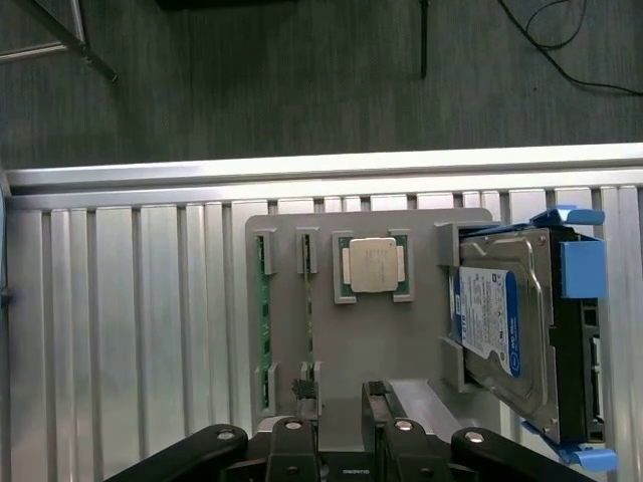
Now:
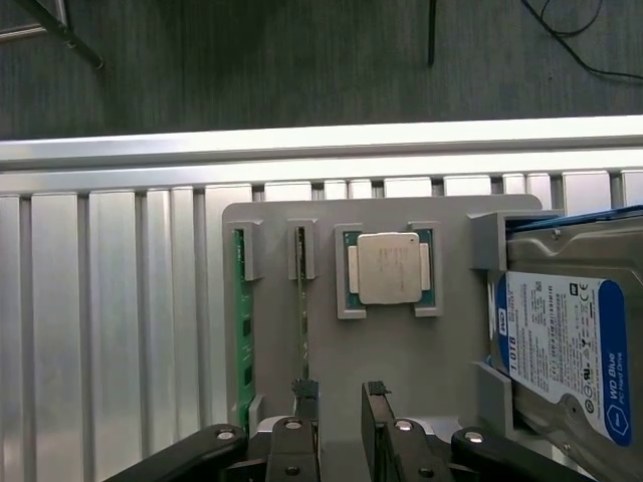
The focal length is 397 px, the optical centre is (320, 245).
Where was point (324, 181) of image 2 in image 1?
[323, 197]
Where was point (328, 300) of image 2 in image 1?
[327, 290]
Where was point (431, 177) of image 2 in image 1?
[407, 194]
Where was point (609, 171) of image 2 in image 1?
[545, 189]
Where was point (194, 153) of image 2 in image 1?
[222, 176]
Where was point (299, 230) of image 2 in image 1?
[305, 236]
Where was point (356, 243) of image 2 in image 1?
[348, 246]
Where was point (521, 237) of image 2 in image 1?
[469, 241]
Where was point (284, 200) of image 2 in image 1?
[293, 213]
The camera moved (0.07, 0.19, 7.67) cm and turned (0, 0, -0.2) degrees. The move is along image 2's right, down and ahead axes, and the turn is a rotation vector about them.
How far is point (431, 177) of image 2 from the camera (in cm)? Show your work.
Same point in image 1: (407, 194)
Lens distortion: small
Corrected for the turn = (407, 194) rotated by (0, 0, 0.2) degrees = (407, 194)
Shift in x = 407 - 431 = -24 px
Pixels from centre = 407 - 320 = 87 px
Depth = (focal length × move right - pixels from centre × move ahead) / shift = (397 × 0.07 - 87 × 7.67) / (-24) = (27.79 - 667.29) / (-24) = -639.5 / (-24) = 26.6 cm
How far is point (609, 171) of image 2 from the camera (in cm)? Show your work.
Same point in image 1: (545, 189)
Lens distortion: small
Corrected for the turn = (545, 189) rotated by (0, 0, 0.2) degrees = (545, 190)
Shift in x = 545 - 609 = -64 px
Pixels from centre = 545 - 320 = 225 px
Depth = (focal length × move right - pixels from centre × move ahead) / shift = (397 × 0.07 - 225 × 7.67) / (-64) = (27.79 - 1725.75) / (-64) = -1697.96 / (-64) = 26.5 cm
